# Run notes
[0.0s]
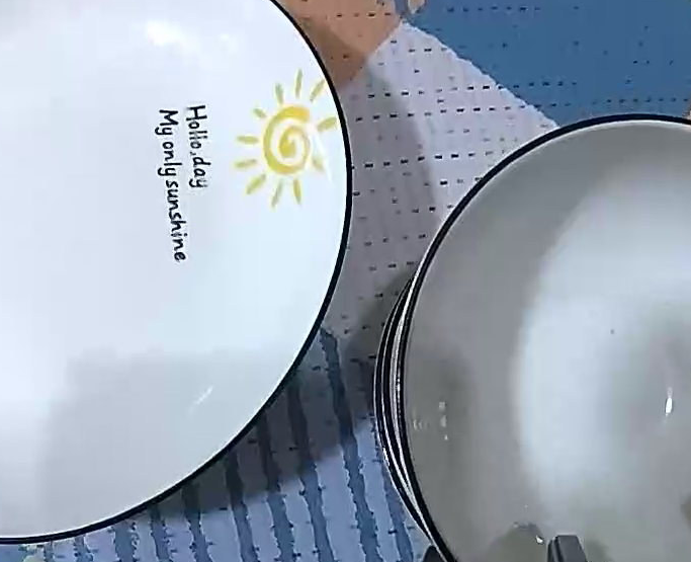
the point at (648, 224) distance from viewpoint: 0.17 metres
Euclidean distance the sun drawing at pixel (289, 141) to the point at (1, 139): 0.11 metres
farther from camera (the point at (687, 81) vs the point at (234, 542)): the point at (687, 81)
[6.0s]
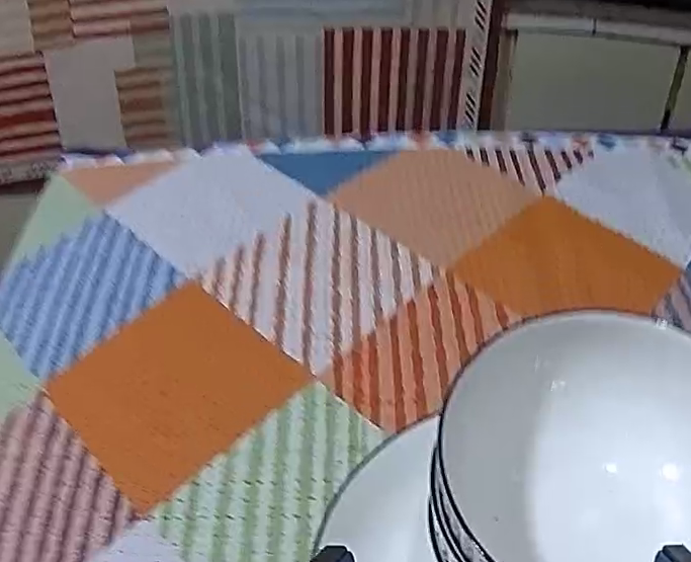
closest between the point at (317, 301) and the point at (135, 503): the point at (135, 503)
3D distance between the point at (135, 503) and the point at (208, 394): 0.08 metres
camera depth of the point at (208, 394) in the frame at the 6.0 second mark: 0.42 metres
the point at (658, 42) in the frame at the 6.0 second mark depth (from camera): 1.27 metres
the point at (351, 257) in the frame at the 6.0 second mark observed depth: 0.51 metres
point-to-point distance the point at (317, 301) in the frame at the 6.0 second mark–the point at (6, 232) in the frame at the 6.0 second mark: 1.28 metres
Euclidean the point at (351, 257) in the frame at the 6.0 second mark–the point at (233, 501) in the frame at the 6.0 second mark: 0.20 metres
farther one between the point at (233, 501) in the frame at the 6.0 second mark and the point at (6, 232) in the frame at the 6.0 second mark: the point at (6, 232) in the frame at the 6.0 second mark
